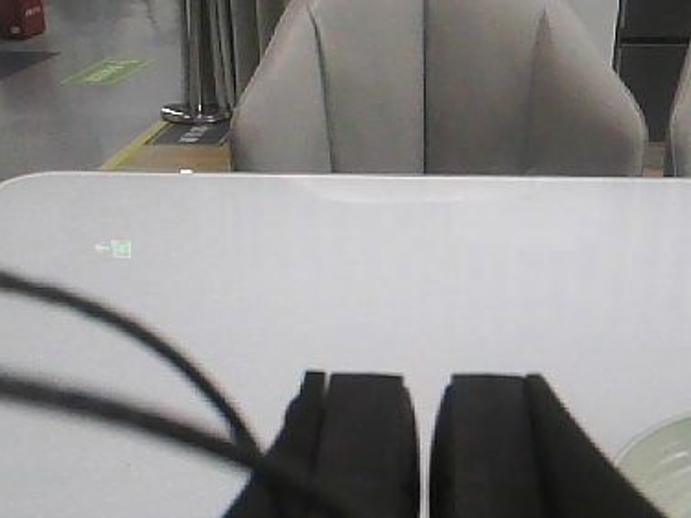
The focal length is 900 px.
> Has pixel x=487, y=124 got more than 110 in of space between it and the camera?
no
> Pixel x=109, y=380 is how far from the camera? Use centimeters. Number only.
53.5
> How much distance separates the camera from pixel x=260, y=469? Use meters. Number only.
0.088
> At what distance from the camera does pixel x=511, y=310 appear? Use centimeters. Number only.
60.3
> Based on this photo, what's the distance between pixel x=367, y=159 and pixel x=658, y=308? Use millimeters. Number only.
588
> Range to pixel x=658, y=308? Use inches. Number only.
23.6
